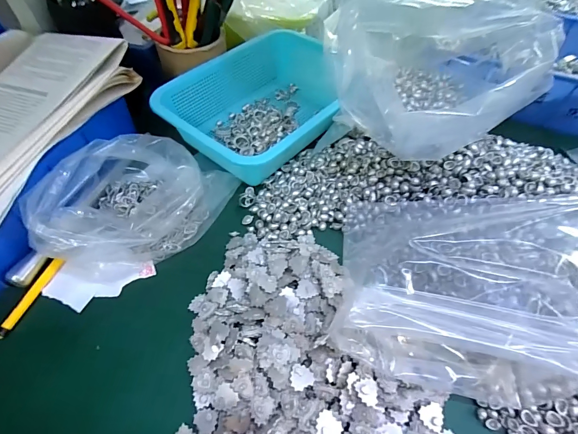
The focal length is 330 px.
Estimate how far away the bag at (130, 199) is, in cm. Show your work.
Edge pixels: (23, 196), (232, 196)
Physical size ≈ 22.2 cm
Size in the image = 232 - 23 = 209 px
Distance from the camera = focal length * physical size / size in the image = 330 * 22.2 / 209 = 35.1 cm
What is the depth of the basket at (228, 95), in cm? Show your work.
Edge pixels: (168, 123), (320, 43)
Physical size ≈ 23.9 cm
Size in the image = sqrt((320 - 168)^2 + (123 - 43)^2) = 172 px
Distance from the camera = focal length * physical size / size in the image = 330 * 23.9 / 172 = 45.9 cm
